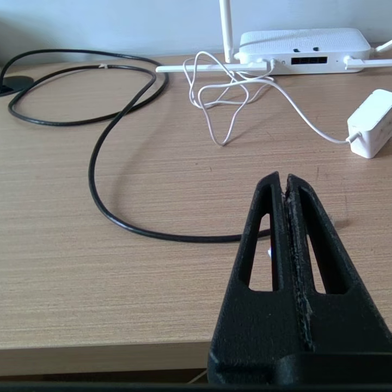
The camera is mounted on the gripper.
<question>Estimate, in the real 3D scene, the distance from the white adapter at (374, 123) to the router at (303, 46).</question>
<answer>0.286 m</answer>
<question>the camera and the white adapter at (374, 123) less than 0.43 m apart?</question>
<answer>yes</answer>
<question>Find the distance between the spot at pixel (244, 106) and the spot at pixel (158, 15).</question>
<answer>0.311 m</answer>
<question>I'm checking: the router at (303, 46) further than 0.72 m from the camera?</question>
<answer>no</answer>
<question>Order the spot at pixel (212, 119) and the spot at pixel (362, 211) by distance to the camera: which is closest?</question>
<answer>the spot at pixel (362, 211)</answer>
